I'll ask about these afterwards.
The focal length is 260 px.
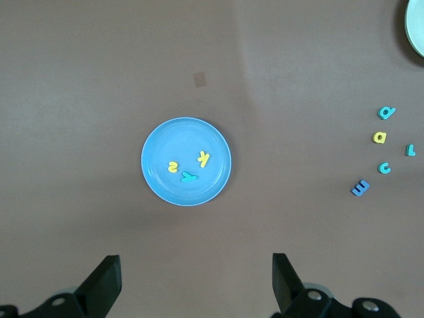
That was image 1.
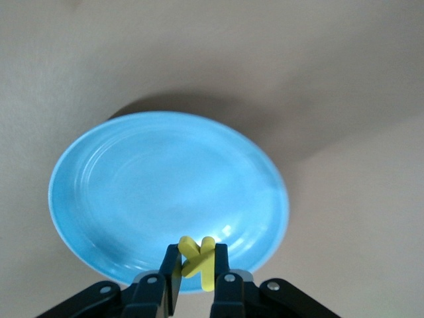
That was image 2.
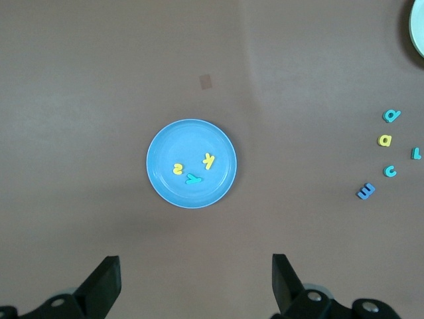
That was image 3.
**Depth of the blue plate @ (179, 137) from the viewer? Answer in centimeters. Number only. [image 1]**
57.1

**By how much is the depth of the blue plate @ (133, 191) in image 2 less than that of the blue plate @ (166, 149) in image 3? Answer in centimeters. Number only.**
34.8

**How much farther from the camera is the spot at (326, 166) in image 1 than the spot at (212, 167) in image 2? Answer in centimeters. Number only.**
37.0

